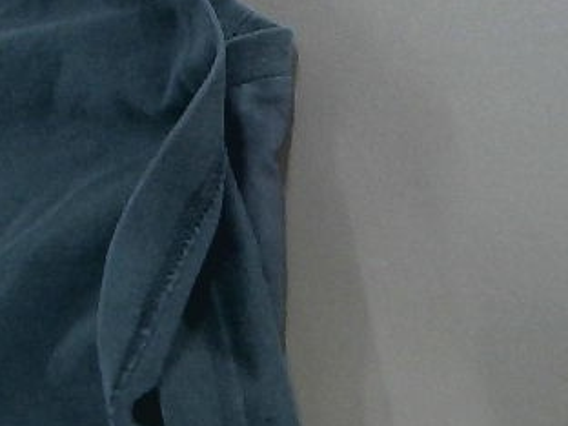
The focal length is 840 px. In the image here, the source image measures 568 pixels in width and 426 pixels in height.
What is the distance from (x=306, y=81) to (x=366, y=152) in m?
0.03

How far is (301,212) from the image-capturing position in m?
0.25

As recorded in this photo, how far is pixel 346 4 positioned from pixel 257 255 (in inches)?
3.31

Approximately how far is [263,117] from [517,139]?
73 mm

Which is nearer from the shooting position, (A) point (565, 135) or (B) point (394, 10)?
(A) point (565, 135)

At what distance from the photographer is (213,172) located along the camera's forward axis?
0.24 metres

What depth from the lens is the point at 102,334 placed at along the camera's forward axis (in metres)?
0.23

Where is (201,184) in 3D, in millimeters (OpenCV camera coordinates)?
(-23, -8, 235)

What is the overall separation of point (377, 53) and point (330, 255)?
62mm

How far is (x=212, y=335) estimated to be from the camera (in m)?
0.23

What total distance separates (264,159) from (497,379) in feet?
0.29

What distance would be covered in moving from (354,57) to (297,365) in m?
0.09

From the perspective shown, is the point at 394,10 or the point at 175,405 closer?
the point at 175,405

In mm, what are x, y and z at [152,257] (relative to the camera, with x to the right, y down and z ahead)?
(-36, 12, 232)

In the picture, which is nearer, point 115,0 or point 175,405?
point 175,405

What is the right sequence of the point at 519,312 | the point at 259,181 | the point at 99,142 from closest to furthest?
the point at 519,312, the point at 259,181, the point at 99,142

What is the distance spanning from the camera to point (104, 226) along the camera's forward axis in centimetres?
25.7

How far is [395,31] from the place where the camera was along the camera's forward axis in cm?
25.0

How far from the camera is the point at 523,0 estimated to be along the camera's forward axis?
0.24m

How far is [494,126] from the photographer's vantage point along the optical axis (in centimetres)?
23.4

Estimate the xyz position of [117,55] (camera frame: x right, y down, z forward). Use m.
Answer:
(-0.052, -0.050, 0.264)

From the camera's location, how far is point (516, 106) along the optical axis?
0.763ft

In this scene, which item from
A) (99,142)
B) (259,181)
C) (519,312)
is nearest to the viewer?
(519,312)
